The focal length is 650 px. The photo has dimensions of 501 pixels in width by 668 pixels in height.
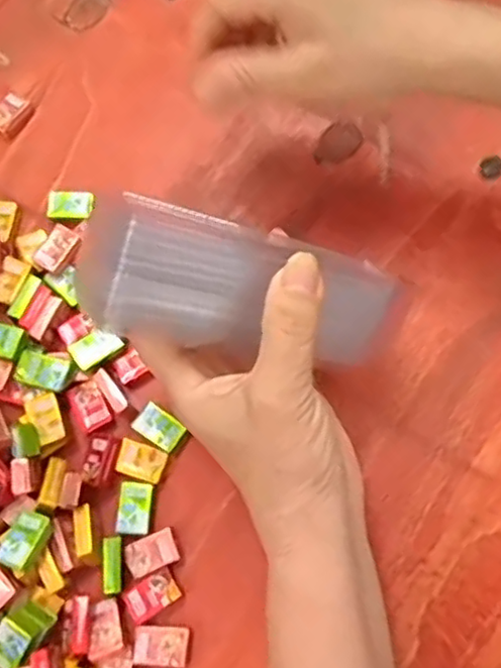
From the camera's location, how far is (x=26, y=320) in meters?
0.358

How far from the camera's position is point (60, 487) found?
1.078 feet

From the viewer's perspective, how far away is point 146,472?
33.6cm

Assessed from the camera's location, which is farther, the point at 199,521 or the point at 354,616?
the point at 199,521

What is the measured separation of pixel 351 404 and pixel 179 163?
176 millimetres

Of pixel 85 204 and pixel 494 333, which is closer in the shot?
pixel 494 333

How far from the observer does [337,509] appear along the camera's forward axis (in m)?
0.258

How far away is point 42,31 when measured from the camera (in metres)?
0.432

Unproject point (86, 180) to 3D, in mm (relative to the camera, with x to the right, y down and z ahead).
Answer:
(-96, -91, 393)

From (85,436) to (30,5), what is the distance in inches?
11.34

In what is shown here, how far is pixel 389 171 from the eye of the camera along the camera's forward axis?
0.381 m

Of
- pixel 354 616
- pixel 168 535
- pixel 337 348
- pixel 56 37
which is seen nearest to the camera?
pixel 354 616

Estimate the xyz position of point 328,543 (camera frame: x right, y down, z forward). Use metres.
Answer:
(0.031, 0.082, 0.254)

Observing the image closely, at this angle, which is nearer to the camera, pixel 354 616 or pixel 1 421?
pixel 354 616

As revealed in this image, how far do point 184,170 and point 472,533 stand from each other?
25.9 cm

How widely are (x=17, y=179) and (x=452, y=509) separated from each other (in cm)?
31.2

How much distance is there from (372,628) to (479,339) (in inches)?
6.46

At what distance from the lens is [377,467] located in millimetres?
334

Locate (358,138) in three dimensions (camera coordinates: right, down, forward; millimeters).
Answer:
(66, -118, 389)

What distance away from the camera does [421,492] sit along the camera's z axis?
0.328 m

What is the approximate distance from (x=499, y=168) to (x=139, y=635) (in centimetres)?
31.9

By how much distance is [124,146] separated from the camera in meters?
0.398

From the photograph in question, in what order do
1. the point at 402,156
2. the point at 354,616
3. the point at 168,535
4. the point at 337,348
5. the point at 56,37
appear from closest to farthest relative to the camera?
the point at 354,616, the point at 337,348, the point at 168,535, the point at 402,156, the point at 56,37
